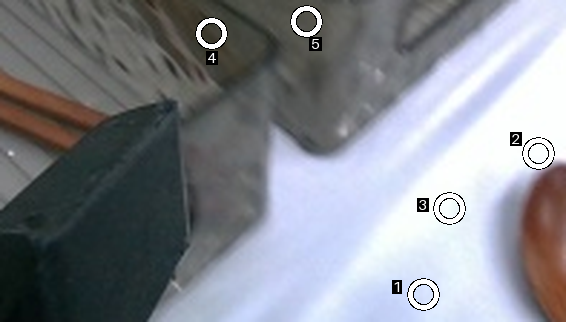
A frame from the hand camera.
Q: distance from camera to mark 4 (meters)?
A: It's roughly 0.178 m from the lens.
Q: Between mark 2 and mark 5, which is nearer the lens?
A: Mark 5 is nearer.
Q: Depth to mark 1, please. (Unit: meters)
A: Mark 1 sits about 0.201 m away.
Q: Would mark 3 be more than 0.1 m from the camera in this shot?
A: yes
